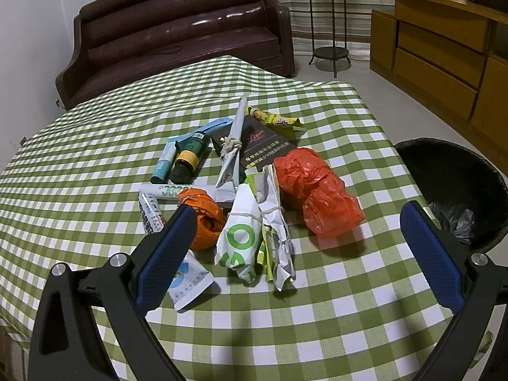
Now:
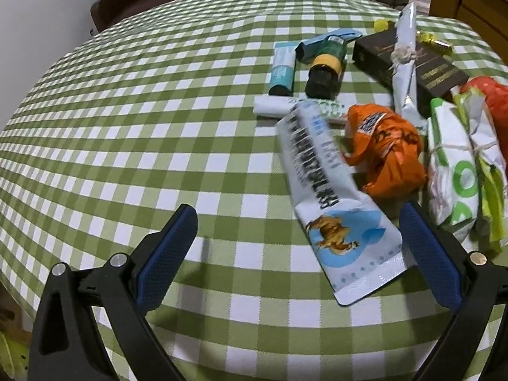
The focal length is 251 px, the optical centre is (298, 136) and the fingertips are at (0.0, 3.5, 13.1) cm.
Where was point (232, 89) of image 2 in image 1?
[135, 178]
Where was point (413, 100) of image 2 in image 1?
[233, 179]
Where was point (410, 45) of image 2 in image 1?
[234, 136]
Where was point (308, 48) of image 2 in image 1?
[181, 144]
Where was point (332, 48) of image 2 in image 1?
[192, 144]
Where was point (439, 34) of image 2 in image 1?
[305, 105]
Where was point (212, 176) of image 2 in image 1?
[118, 236]
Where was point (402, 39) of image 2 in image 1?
[231, 132]
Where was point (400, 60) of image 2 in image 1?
[225, 150]
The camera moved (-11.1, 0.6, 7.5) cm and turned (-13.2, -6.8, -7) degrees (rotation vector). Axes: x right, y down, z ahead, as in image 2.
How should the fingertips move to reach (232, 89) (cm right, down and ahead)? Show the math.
Same point in image 1: (135, 178)
Lens distortion: too large to triangulate
Estimated depth ≈ 20.5 cm
Right of the camera ≈ -5.6 cm
Down from the camera ≈ -4.0 cm
From the fingertips = (right, down, depth) − fingertips = (-5.6, -4.0, 20.5) − (0.0, 3.5, 13.1) = (-5.6, -7.5, 7.4) cm
Between the fingers? no
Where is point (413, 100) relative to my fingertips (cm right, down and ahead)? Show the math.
Same point in image 1: (233, 179)
Lens distortion: too large to triangulate
Estimated depth ≈ 13.7 cm
Right of the camera ≈ 6.8 cm
Down from the camera ≈ -2.1 cm
From the fingertips = (right, down, depth) − fingertips = (6.8, -2.1, 13.7) − (0.0, 3.5, 13.1) = (6.8, -5.6, 0.6) cm
Between the fingers? no
